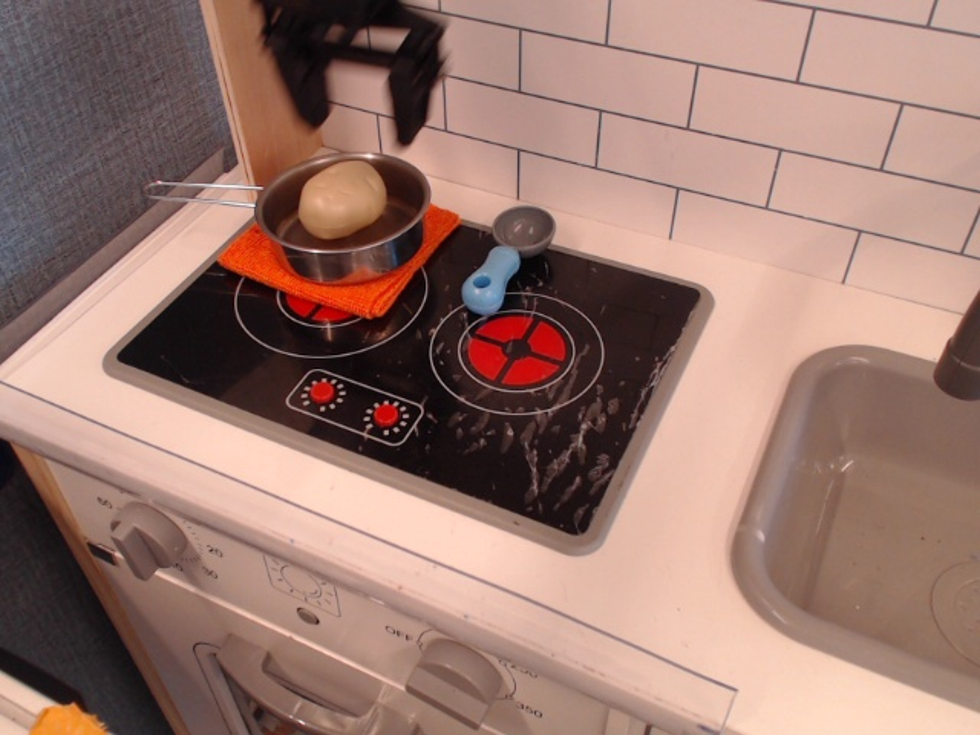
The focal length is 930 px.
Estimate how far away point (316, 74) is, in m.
0.505
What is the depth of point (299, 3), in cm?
47.5
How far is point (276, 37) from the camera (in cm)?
48.1
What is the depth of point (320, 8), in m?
0.455
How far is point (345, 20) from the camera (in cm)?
45.5
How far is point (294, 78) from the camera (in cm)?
48.8
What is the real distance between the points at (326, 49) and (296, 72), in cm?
2.1
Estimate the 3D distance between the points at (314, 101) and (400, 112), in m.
0.061
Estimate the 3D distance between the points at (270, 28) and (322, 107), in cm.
5.2
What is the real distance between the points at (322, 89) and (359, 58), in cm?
4.7
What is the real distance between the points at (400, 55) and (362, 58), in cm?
2.4
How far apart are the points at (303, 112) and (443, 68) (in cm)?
8.5
